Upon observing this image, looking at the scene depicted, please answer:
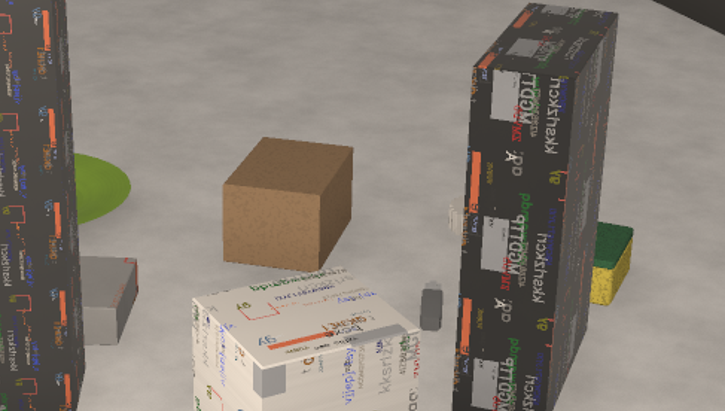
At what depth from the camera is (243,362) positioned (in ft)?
1.91

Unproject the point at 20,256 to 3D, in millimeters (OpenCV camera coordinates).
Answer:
(-196, 29, 864)

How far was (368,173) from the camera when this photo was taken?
4.202 ft

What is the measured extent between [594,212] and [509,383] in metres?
0.14

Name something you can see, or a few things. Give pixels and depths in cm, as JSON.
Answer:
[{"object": "plug", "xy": [430, 307], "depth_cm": 102.7}, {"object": "box", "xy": [288, 204], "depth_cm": 108.2}]

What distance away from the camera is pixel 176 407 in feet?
3.02

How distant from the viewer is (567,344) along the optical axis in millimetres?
948

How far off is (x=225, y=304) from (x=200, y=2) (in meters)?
1.18

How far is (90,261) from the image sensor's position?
104.3cm

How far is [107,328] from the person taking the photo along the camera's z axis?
0.98 meters

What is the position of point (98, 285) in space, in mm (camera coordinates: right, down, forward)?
(-177, 53, 1010)

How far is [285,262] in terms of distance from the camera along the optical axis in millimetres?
1101

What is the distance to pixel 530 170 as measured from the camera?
2.771ft
